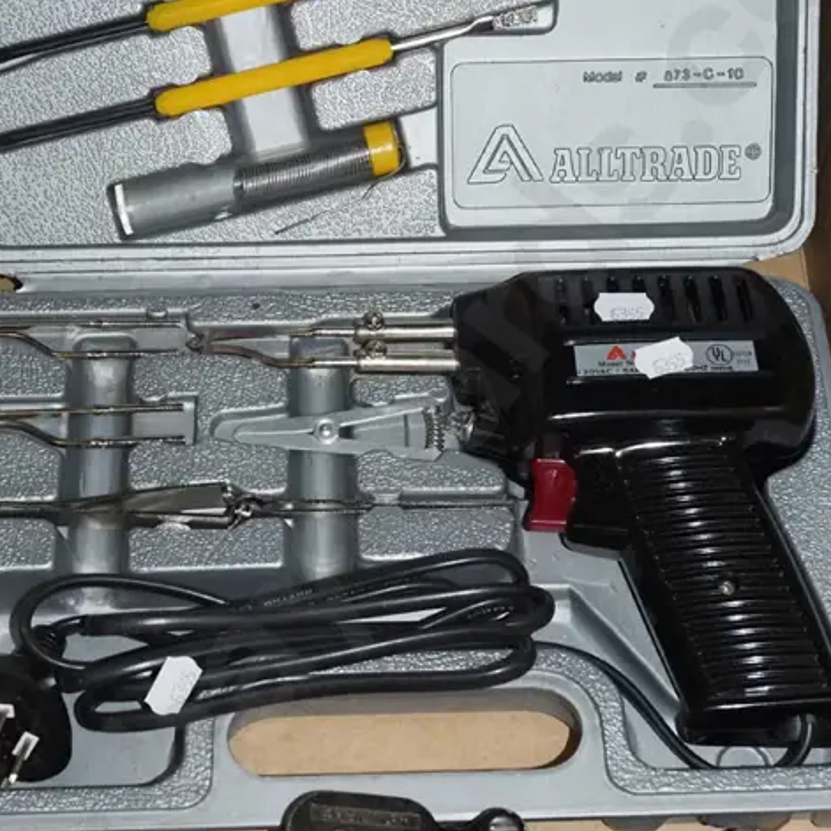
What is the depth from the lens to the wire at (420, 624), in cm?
55.7
